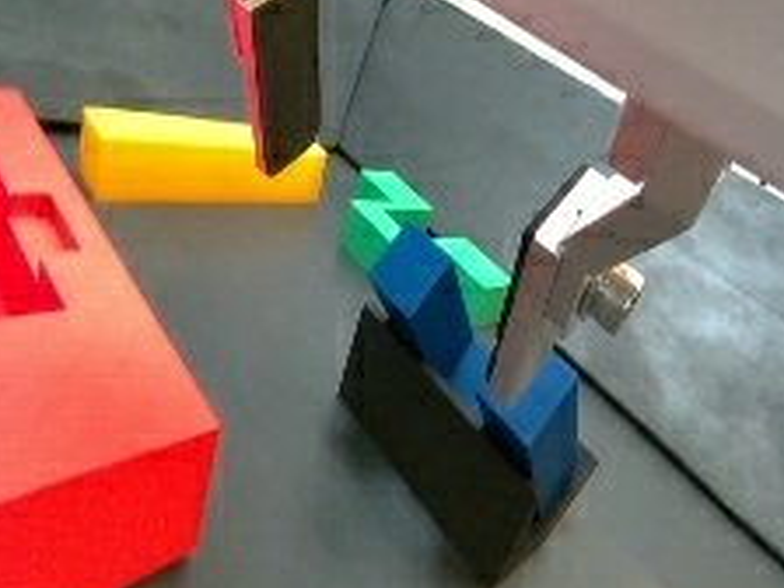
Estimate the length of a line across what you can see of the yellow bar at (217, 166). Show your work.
Actual size ≈ 19.6 cm
Opposite edges: (82, 152), (319, 177)
Size in the image = √((319 - 82)² + (177 - 152)²) = 238 px
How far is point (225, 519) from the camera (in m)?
0.24
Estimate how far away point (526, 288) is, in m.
0.11
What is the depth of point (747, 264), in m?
0.44
